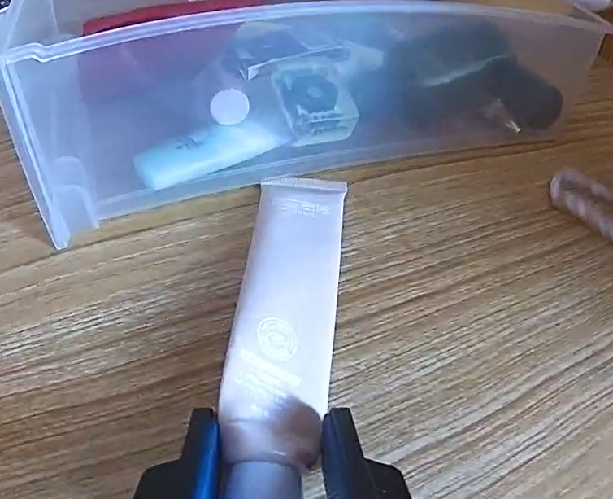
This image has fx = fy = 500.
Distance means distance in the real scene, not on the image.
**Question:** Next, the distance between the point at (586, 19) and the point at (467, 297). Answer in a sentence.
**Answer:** The point at (586, 19) and the point at (467, 297) sit about 16.1cm from each other.

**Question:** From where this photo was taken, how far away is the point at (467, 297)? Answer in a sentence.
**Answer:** Judging by eye, the point at (467, 297) is 16.6cm from the camera.

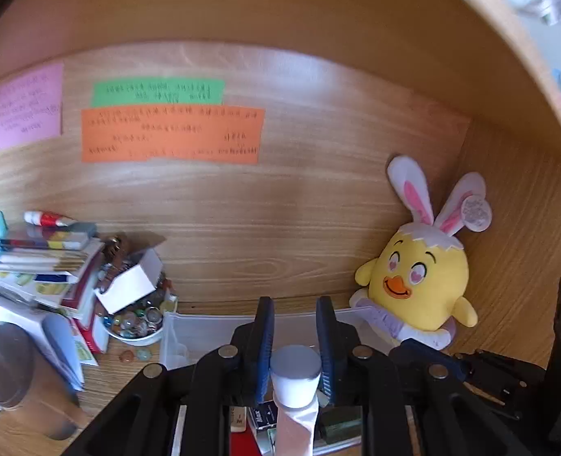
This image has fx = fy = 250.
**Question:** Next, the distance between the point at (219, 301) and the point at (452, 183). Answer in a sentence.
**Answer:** The point at (219, 301) and the point at (452, 183) sit about 42.5cm from each other.

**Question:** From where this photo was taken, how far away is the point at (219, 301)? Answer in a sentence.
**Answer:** Judging by eye, the point at (219, 301) is 36.1cm from the camera.

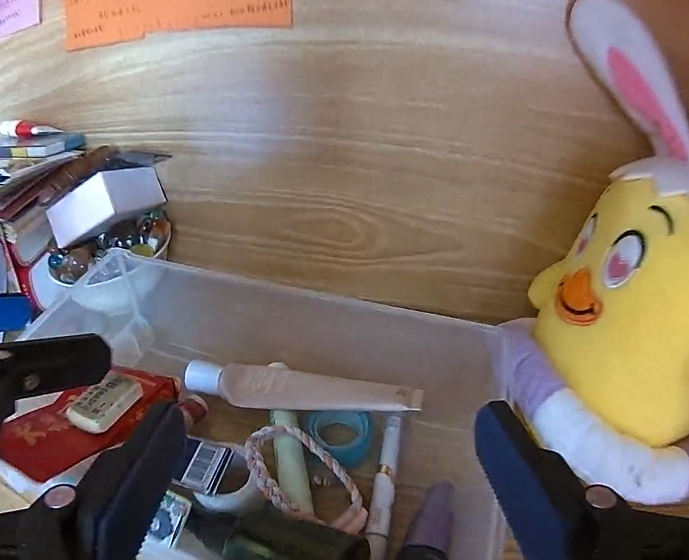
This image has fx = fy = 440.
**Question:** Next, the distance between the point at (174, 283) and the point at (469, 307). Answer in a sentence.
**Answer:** The point at (174, 283) and the point at (469, 307) sit about 22.1cm from each other.

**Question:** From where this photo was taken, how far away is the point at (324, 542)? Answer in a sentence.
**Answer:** Judging by eye, the point at (324, 542) is 15.5cm from the camera.

